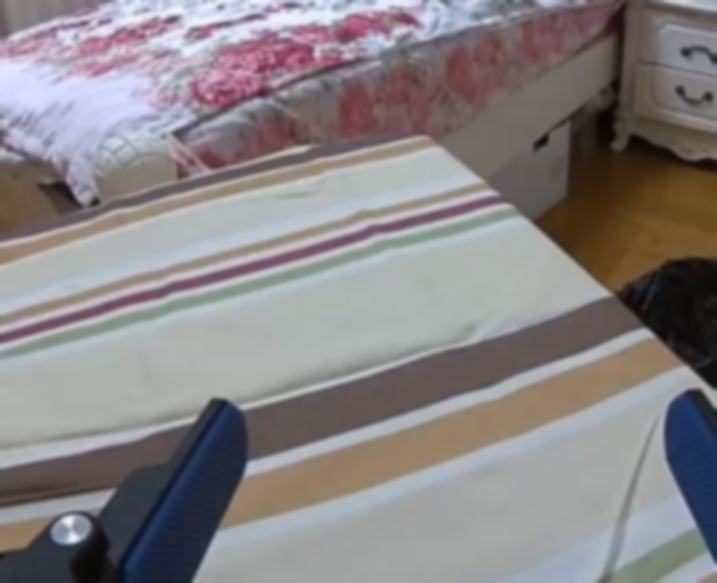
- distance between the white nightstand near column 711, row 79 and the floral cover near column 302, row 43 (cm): 133.7
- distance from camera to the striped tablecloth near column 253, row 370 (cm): 29.8
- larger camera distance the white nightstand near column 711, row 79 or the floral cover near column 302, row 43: white nightstand
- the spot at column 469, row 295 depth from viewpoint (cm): 32.0
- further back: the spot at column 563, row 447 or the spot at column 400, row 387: spot at column 400, row 387
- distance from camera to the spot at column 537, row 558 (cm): 19.6
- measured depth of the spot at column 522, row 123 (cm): 129.3
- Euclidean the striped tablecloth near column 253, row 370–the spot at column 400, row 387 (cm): 7.7
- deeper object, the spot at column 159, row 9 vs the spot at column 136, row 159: spot at column 159, row 9
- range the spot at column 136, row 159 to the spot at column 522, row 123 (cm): 98.3
